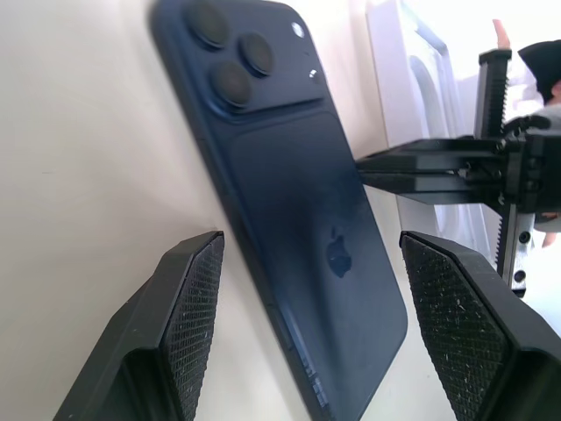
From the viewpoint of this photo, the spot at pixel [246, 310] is 11.5 centimetres away.
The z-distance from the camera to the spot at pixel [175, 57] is 9.9 centimetres.
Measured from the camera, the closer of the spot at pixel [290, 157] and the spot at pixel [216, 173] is the spot at pixel [216, 173].
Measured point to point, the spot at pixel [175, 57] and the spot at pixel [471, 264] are 9.4 centimetres apart.
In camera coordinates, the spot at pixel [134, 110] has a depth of 9.4 centimetres.
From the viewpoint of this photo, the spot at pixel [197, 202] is 10.5 centimetres away.
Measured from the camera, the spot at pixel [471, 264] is 7.3 centimetres away.
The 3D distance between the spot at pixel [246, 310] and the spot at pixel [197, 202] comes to 4.0 centimetres.
